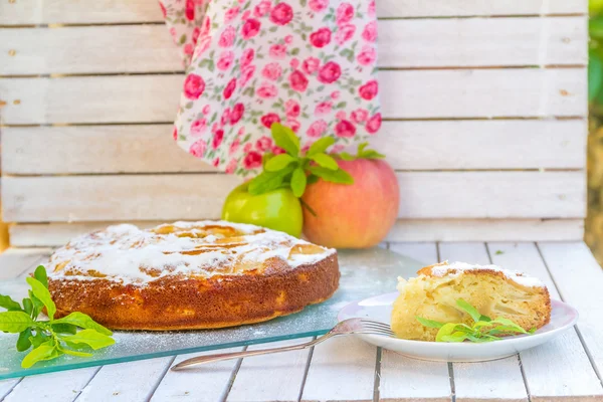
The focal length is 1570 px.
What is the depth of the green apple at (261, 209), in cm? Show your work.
Opposite edges: (226, 197), (302, 215)
Actual size ≈ 7.1 cm
Apparent size = √((302 − 226)² + (215 − 197)²) = 78 px
Distance from the camera = focal length × actual size ÷ apparent size = 1570 × 7.1 ÷ 78 = 142.9 cm
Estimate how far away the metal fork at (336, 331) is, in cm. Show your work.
Opposite edges: (172, 366), (392, 331)
Actual size ≈ 15.9 cm
Apparent size = √((392 − 172)² + (366 − 331)²) = 223 px
Distance from the camera = focal length × actual size ÷ apparent size = 1570 × 15.9 ÷ 223 = 111.9 cm
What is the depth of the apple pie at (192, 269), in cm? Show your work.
Opposite edges: (46, 274), (341, 274)
Actual size ≈ 22.5 cm
Apparent size = 341 − 46 = 295 px
Distance from the camera = focal length × actual size ÷ apparent size = 1570 × 22.5 ÷ 295 = 119.7 cm
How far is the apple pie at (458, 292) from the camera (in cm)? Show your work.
Opposite edges: (391, 309), (549, 294)
Actual size ≈ 11.4 cm
Apparent size = √((549 − 391)² + (309 − 294)²) = 159 px
Distance from the camera = focal length × actual size ÷ apparent size = 1570 × 11.4 ÷ 159 = 112.6 cm
